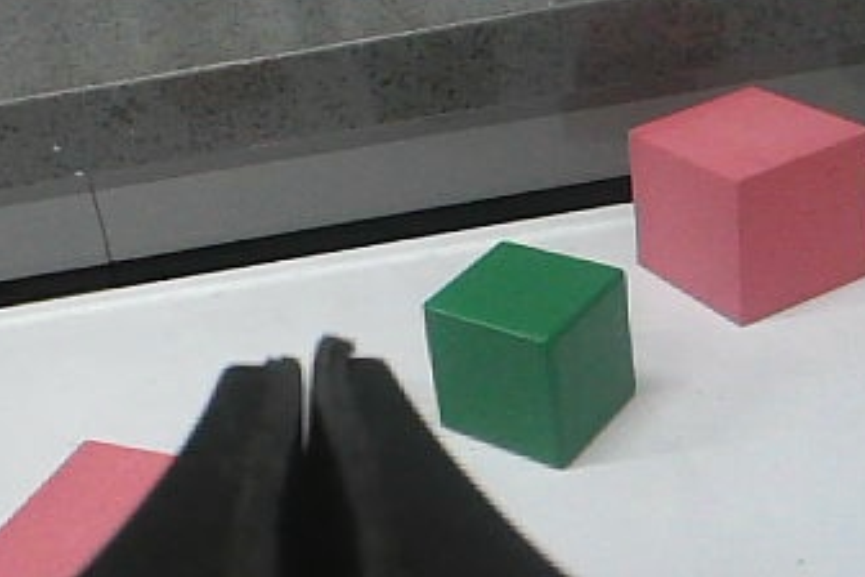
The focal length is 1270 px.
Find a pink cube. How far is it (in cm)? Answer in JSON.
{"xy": [750, 181], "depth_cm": 43.6}
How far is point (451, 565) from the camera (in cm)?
7.7
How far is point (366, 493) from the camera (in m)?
0.087
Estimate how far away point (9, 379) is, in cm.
50.3
